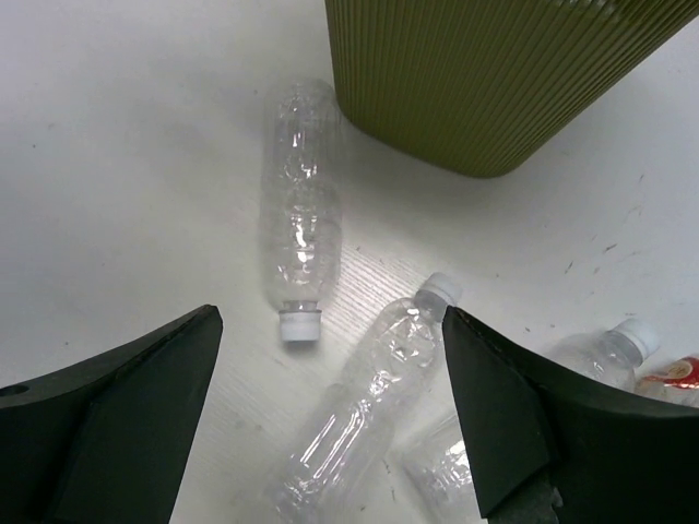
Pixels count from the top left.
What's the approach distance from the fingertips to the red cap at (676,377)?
roughly 5.7 cm
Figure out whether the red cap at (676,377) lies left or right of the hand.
right
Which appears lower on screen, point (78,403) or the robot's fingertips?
point (78,403)
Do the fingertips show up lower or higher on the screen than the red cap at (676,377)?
higher
